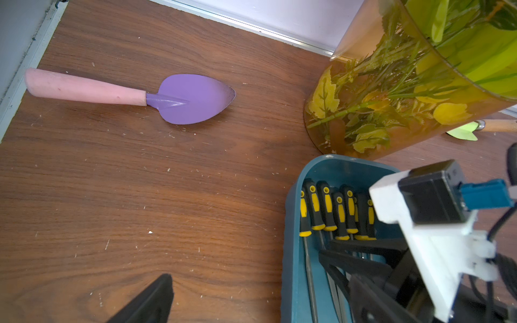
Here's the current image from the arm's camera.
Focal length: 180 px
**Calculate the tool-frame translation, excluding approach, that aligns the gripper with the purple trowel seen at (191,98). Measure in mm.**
94 millimeters to the left, 62 millimeters up

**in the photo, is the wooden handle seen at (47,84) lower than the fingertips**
no

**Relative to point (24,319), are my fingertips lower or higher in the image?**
higher

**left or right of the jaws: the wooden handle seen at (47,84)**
left

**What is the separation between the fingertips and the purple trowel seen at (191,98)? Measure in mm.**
237 millimeters

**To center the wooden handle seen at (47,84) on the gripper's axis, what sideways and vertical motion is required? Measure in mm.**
224 millimeters to the left, 81 millimeters up

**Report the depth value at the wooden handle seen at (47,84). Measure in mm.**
192 millimeters

